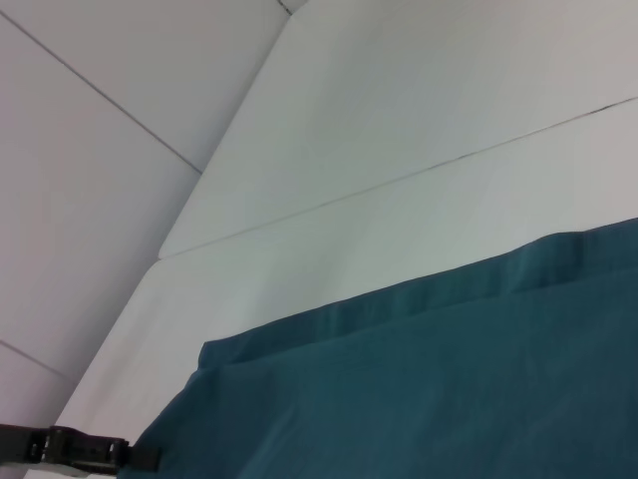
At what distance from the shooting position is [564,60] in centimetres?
46.2

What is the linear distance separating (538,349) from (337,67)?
1.974 feet

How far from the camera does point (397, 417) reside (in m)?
0.366

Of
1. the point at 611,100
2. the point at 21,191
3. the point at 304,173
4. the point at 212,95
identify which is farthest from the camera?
the point at 212,95

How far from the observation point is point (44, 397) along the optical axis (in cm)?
86.6

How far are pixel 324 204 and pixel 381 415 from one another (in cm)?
28.4

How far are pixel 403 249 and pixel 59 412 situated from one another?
2.112ft

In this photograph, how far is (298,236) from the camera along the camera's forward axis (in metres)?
0.616

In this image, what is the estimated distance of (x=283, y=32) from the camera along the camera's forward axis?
118.2cm

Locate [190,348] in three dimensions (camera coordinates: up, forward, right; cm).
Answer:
(-11.4, 64.6, -14.3)

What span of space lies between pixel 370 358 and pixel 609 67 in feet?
0.851

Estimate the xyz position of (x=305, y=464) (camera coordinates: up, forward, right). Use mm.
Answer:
(-147, 401, -13)

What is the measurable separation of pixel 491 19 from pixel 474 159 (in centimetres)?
19.5

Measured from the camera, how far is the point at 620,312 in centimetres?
30.1

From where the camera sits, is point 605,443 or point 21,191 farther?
point 21,191

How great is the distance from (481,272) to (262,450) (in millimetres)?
205

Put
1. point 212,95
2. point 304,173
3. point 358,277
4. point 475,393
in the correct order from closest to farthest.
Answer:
point 475,393, point 358,277, point 304,173, point 212,95

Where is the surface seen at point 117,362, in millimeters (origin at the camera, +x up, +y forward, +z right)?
(-155, 781, -267)

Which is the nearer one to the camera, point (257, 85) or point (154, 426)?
point (154, 426)

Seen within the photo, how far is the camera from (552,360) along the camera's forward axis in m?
0.311

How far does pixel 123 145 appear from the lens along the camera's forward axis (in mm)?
980

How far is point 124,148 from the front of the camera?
98.1 centimetres

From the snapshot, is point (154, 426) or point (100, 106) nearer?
point (154, 426)
